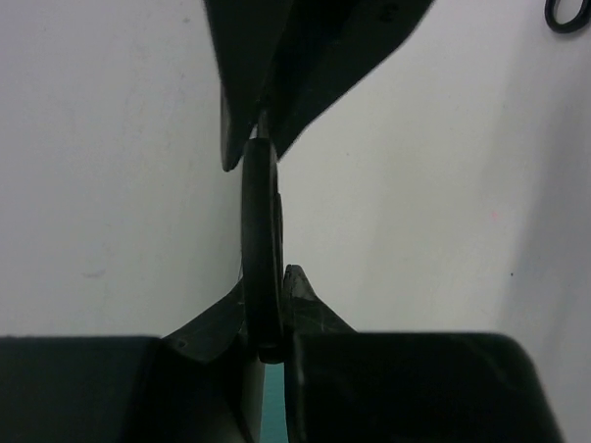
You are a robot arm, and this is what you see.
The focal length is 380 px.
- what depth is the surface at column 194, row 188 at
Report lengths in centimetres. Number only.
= 60.7
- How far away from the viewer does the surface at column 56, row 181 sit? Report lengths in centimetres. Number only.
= 50.9
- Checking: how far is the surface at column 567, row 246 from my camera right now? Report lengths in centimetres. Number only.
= 24.1
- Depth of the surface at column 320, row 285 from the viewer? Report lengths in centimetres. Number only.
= 44.0
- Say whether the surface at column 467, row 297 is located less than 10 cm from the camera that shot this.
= nope
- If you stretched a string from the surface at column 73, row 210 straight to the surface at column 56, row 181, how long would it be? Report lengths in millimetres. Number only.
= 44
